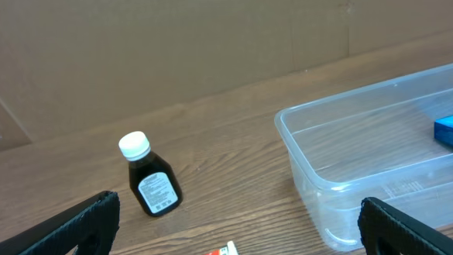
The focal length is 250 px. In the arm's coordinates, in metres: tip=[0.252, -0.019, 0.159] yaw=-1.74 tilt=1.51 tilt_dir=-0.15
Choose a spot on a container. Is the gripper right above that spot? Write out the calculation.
Container: at (354, 147)
Where the gripper would land: below the picture
Offset right in the picture ≈ 0.130 m
Offset up in the picture ≈ 0.217 m
Picture right, in the arm's axes = (cos(yaw), sin(yaw)) = (cos(-1.74), sin(-1.74)) = (-0.168, -0.986)
Picture up, in the arm's axes = (-sin(yaw), cos(yaw)) = (0.986, -0.168)
Move = offset right × picture right + offset up × picture up = 0.130 × (-0.168, -0.986) + 0.217 × (0.986, -0.168) = (0.192, -0.165) m
Goal = tip + move = (0.252, -0.019) + (0.192, -0.165) = (0.444, -0.184) m
Length of the move = √(0.192² + (-0.165)²) = 0.253 m
Lined up (within 0.02 m)? 0.253 ≥ 0.02, so no
